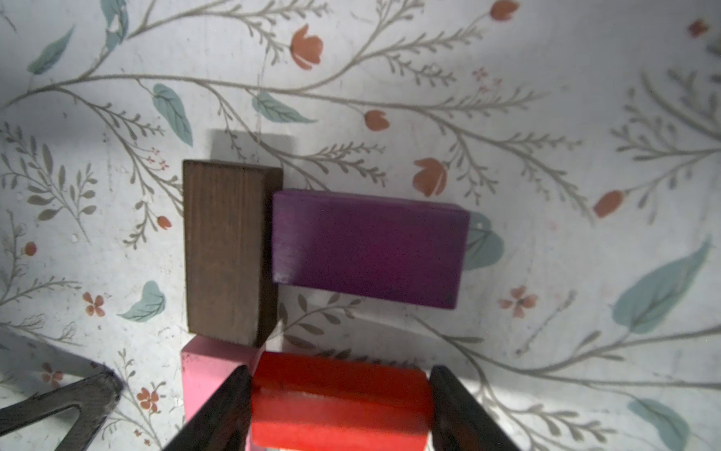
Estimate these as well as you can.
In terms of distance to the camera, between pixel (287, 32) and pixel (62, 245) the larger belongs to pixel (62, 245).
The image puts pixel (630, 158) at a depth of 8.3 centimeters.
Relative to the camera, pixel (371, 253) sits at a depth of 8.3 centimeters.
